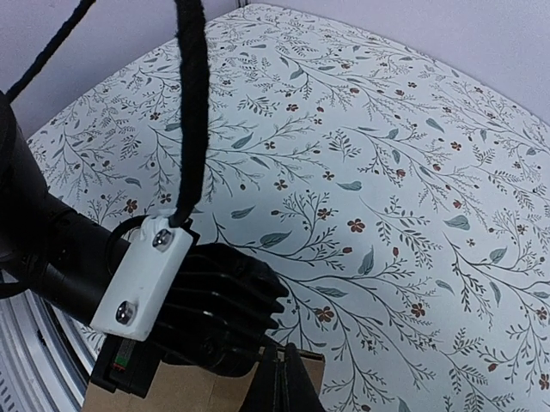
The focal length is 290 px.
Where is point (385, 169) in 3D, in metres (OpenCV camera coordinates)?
(0.128, -0.041, 0.327)

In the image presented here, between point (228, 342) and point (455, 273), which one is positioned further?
point (455, 273)

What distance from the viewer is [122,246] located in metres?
0.141

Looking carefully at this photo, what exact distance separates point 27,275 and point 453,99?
0.552m

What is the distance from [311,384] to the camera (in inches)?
2.66

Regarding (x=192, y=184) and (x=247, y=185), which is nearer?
(x=192, y=184)

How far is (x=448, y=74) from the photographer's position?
44.5 cm

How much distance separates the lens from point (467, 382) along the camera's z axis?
19.2cm

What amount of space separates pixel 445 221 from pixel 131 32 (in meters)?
0.688

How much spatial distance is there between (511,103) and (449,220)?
13.55 inches

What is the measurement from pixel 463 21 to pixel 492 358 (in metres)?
0.530

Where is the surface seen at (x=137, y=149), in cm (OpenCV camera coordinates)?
(-19.3, -7.5, 37.1)

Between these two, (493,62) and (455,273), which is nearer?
(455,273)

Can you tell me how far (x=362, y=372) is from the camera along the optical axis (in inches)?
8.34

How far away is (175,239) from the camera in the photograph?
0.276 feet

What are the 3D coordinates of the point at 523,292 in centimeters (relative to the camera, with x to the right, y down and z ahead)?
(26.9, 9.6, 22.9)

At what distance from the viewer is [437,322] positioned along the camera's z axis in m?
0.228

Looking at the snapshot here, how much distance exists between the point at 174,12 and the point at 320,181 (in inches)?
22.89

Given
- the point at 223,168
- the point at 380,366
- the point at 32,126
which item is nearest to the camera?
the point at 380,366

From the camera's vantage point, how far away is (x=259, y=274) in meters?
0.076

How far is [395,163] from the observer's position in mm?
331

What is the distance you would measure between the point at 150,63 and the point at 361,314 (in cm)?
57.7

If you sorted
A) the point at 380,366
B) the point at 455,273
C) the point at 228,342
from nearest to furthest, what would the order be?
1. the point at 228,342
2. the point at 380,366
3. the point at 455,273
